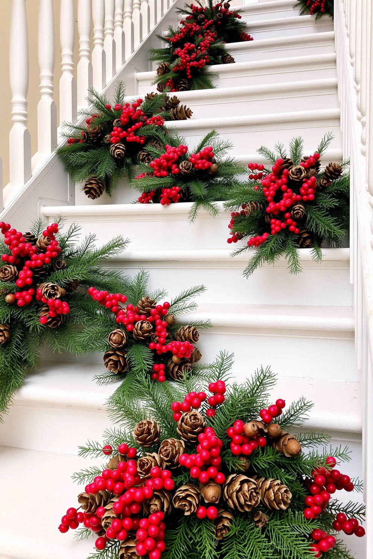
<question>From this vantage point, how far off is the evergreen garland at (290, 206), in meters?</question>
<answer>Approx. 1.448 meters</answer>
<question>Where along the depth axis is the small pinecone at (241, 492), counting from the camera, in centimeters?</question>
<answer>Approx. 88.4 centimeters</answer>
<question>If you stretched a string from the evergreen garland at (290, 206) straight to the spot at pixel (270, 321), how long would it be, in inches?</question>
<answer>Approx. 12.1 inches</answer>
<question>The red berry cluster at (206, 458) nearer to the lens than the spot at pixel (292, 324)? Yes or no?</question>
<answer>Yes</answer>
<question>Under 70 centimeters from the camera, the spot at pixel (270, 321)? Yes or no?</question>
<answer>No</answer>
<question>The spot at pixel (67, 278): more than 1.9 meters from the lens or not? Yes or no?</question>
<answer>No</answer>
